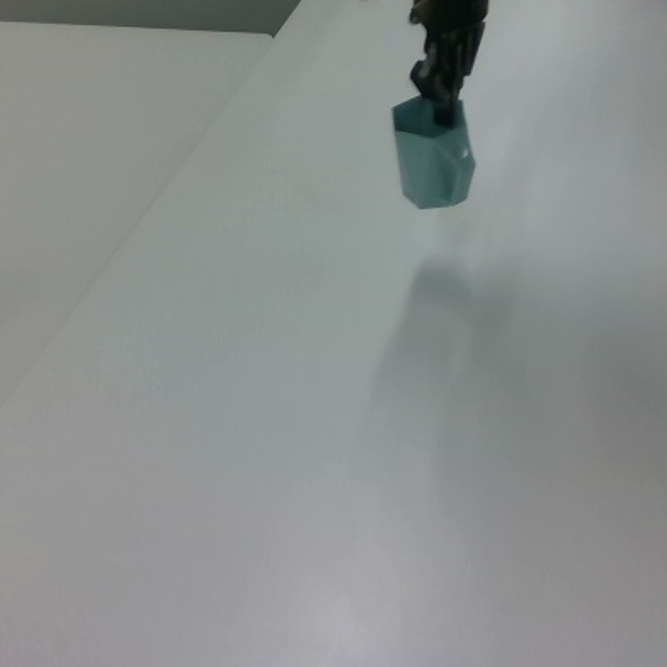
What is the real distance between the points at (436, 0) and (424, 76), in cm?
7.5
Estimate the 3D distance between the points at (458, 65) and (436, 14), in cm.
7.2
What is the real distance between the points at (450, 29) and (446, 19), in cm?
2.0
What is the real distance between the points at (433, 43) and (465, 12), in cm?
4.5
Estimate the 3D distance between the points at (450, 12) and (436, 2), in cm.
1.6
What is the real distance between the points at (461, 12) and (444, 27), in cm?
2.2
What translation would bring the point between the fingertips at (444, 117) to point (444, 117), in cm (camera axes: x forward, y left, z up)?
-2.0, 0.4, -0.3
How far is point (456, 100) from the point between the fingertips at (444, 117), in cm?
2.6
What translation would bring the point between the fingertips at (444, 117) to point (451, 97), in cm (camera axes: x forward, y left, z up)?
-3.2, -0.1, 1.7
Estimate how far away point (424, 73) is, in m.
1.02
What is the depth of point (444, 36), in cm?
101.7
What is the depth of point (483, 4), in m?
1.00
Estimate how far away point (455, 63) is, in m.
1.05
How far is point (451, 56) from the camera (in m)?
1.04
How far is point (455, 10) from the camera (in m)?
0.99
